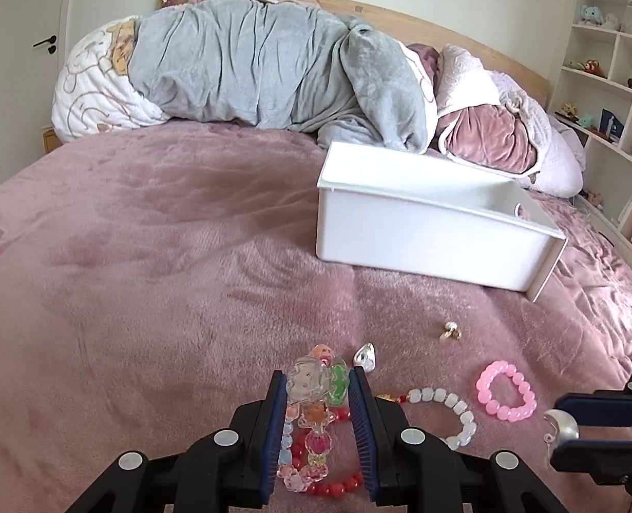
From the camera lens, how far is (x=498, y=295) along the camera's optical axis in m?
0.35

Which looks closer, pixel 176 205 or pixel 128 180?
pixel 176 205

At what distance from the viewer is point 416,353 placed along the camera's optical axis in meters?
0.26

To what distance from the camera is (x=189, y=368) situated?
0.717 feet

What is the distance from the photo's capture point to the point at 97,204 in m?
0.40

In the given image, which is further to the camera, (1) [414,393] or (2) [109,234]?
(2) [109,234]

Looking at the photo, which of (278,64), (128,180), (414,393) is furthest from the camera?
(278,64)

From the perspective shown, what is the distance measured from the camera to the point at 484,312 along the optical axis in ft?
1.03

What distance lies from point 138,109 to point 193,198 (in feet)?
1.60

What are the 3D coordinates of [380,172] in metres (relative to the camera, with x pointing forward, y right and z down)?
(0.449, 0.094, -0.125)

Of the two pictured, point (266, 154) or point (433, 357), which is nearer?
point (433, 357)

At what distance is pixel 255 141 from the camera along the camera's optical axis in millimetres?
737

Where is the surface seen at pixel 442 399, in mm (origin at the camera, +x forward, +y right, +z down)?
(215, 101, 109)

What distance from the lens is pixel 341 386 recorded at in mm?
115

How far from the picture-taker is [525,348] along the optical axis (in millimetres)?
280

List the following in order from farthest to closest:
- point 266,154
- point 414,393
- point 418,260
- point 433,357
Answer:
1. point 266,154
2. point 418,260
3. point 433,357
4. point 414,393

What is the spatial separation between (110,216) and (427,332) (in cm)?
43.2

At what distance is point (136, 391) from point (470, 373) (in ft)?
0.91

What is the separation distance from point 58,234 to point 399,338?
0.44m

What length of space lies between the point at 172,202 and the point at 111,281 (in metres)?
0.20

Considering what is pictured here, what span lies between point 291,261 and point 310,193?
0.617ft

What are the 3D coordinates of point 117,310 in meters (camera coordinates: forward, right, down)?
(0.252, -0.187, 0.045)

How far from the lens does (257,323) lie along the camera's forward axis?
27.1cm
